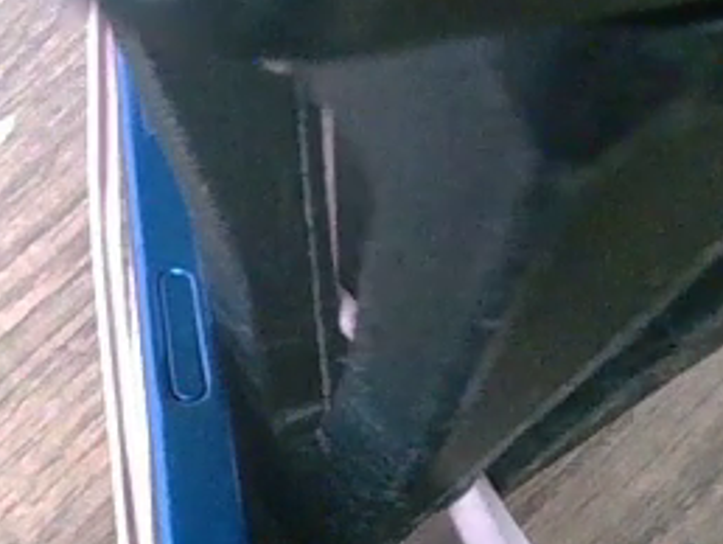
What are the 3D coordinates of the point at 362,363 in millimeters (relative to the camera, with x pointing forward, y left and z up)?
(74, 0, -6)

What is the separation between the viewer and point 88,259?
0.730 feet

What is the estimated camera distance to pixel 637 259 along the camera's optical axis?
0.180 feet

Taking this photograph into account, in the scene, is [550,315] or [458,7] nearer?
[458,7]

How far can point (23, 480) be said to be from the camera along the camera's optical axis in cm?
19.7

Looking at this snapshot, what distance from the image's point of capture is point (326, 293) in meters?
0.100

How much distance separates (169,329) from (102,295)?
0.352 feet

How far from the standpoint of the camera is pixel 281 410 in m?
0.101

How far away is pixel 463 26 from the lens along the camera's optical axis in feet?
0.104

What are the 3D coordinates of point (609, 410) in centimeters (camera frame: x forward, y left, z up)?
(9.3, -2.0, -1.1)

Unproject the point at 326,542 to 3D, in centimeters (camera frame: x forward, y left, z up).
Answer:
(10.3, 0.3, -2.5)

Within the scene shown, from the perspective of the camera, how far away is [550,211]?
0.146 ft

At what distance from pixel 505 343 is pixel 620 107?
0.81 inches

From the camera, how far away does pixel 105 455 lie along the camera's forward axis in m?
0.194

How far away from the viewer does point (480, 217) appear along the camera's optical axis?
0.159ft

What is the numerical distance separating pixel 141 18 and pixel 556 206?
0.065ft

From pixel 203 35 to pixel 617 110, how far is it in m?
0.017
